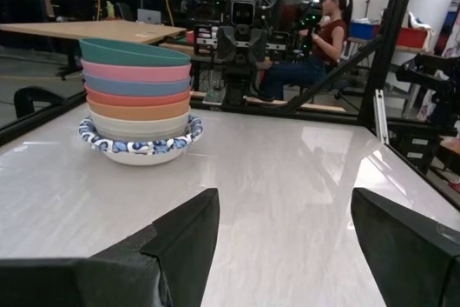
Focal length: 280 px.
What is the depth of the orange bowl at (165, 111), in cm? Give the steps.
Physical size ≈ 14.0 cm
Edge pixels: (91, 108), (187, 108)
Apparent size = 187 - 91 = 96 px
Depth = focal length · physical size / apparent size = 280 · 14.0 / 96 = 40.8 cm
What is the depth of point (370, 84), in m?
0.814
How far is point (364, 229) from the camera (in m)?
0.095
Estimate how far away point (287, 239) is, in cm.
36.0
